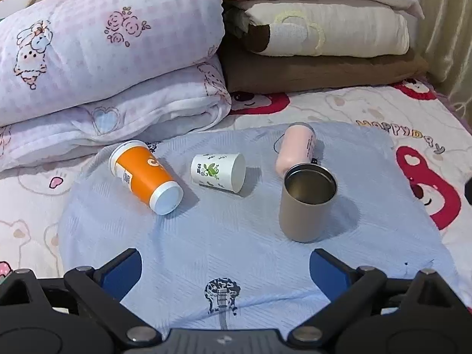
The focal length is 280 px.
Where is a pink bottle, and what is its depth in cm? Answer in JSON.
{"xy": [298, 141], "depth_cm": 49.1}
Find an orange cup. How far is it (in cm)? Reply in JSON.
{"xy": [134, 163], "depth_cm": 46.7}
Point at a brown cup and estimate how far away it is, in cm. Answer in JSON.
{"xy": [308, 185], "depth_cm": 38.6}
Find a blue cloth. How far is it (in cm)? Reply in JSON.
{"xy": [220, 265], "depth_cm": 41.2}
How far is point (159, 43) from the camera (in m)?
0.466
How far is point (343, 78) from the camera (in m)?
0.689
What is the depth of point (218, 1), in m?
0.456
